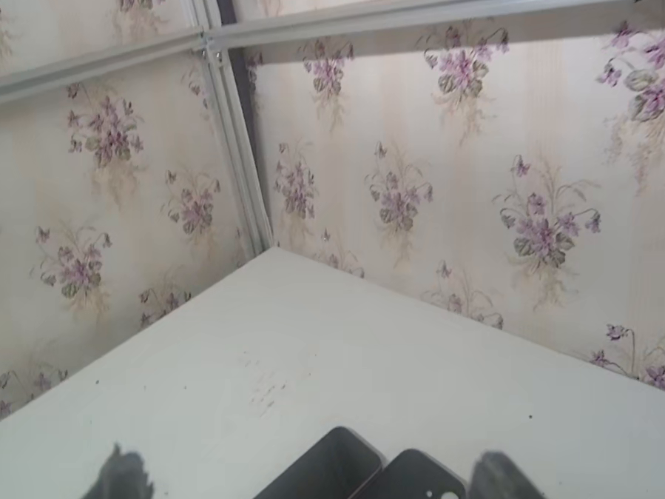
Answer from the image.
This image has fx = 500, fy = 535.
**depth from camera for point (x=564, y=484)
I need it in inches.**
Around 19 in.

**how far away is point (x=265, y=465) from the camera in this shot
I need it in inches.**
Around 22 in.

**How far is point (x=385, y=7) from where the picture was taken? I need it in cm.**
Around 55 cm.

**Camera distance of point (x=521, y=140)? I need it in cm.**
Around 59 cm.

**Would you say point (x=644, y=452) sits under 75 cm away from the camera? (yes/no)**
Yes.

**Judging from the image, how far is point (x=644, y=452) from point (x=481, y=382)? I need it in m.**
Around 0.16 m.

